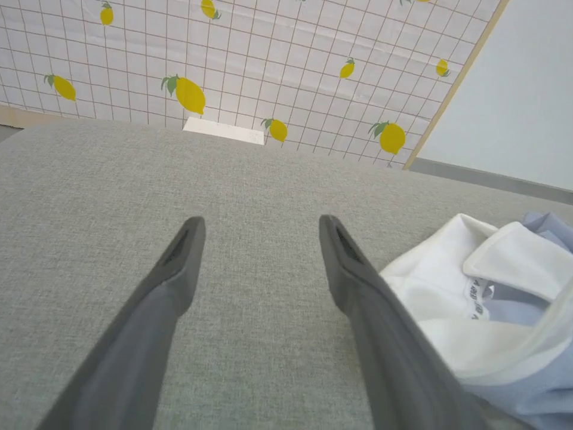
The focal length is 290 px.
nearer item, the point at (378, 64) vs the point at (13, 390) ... The point at (13, 390).
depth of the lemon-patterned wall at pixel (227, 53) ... 652 millimeters.
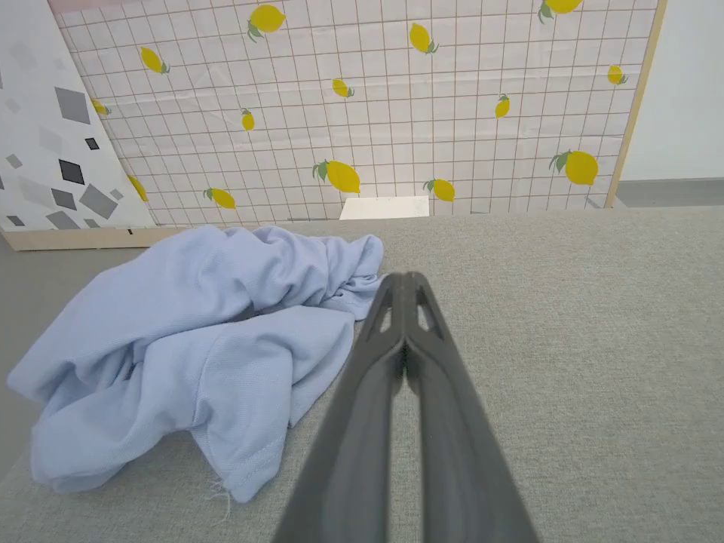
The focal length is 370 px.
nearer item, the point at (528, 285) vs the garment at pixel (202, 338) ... The garment at pixel (202, 338).
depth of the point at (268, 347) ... 236 millimeters.
